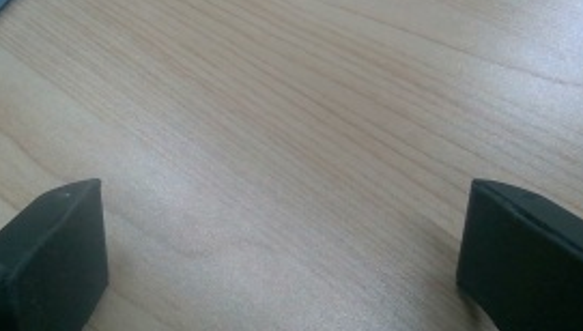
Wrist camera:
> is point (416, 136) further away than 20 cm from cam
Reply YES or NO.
NO
